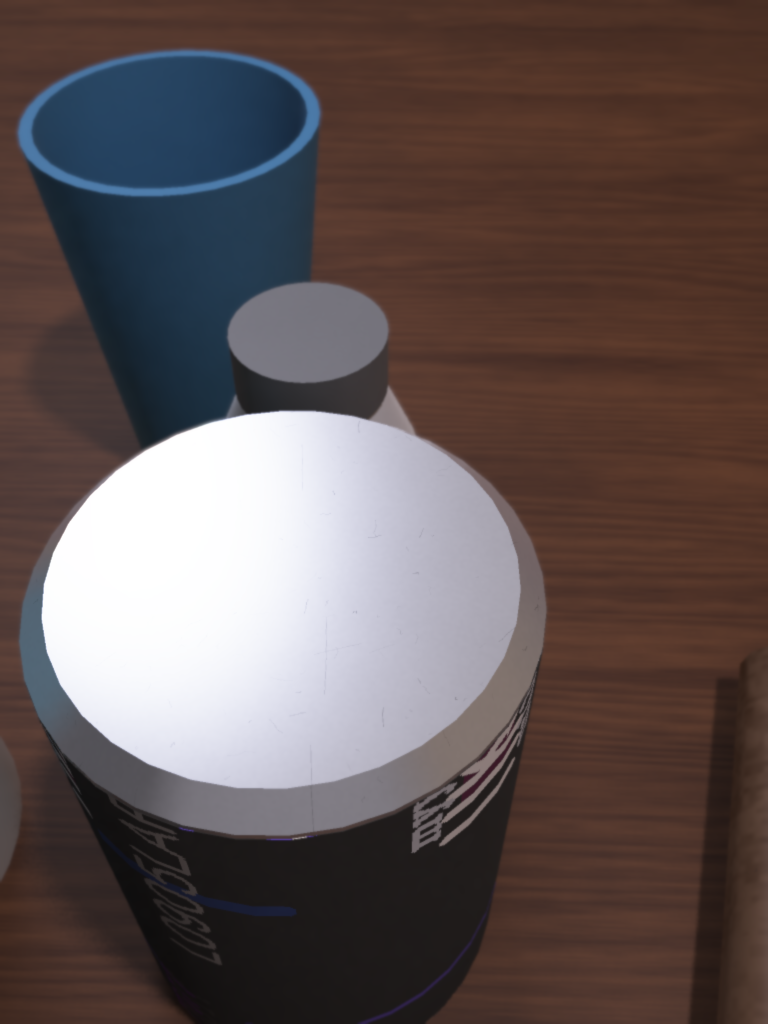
More than 9.6 centimetres between the camera and the spot at column 187, row 799? (yes/no)
yes
Please tell me the depth of the cup at column 176, row 240 as seen from the camera. Tell me briefly.
Depth: 22.7 centimetres.
Which of the spot at column 415, row 571 or the spot at column 707, row 603 is the shorter distance from the camera? Answer in a sentence.
The nearer one is the spot at column 415, row 571.
